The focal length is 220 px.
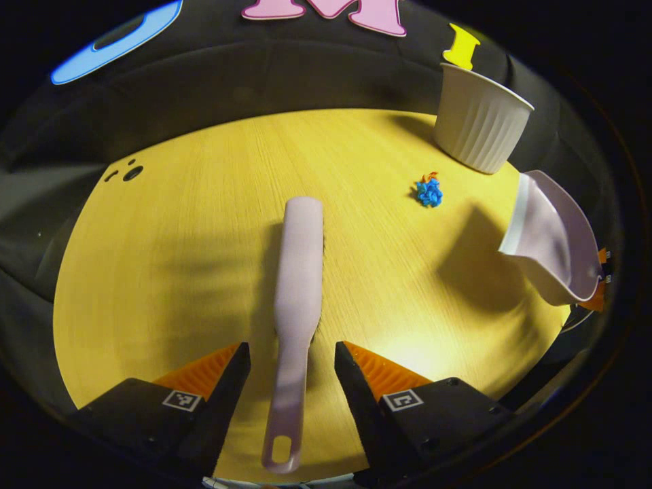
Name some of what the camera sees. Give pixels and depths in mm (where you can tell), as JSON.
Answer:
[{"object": "small broom", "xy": [298, 286]}, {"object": "yellow desktop", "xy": [178, 271], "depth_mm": 190}, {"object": "ribbed garbage bin", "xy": [481, 119]}]

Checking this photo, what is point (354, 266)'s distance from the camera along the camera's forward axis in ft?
0.70

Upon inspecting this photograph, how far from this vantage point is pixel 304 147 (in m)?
0.32

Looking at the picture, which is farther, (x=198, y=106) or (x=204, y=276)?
(x=198, y=106)

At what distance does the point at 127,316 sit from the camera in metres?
0.15

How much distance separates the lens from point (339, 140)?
1.130 feet

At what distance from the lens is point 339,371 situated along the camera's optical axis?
0.12m

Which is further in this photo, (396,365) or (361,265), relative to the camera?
(361,265)

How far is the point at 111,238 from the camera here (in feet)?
0.66

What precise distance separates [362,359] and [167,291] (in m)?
0.20

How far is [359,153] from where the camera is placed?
0.32m

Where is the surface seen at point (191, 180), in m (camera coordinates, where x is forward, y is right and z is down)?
(0.266, -0.196, -0.111)

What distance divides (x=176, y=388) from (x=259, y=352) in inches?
3.93

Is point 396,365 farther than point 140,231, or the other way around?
point 140,231

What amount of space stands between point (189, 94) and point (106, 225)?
32.3cm

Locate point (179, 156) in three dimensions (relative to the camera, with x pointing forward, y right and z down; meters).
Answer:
(0.303, -0.261, -0.191)

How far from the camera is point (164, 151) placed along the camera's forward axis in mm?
312

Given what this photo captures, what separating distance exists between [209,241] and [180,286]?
0.214 ft
